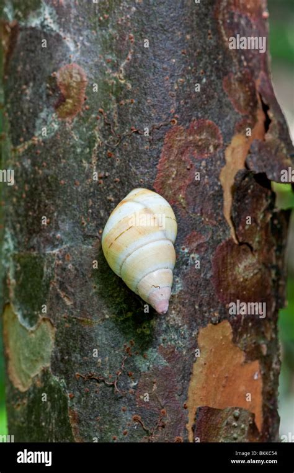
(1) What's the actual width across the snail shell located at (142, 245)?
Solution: approx. 1 inch
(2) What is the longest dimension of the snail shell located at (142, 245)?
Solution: approx. 2 inches
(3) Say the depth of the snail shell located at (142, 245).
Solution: approx. 12 inches
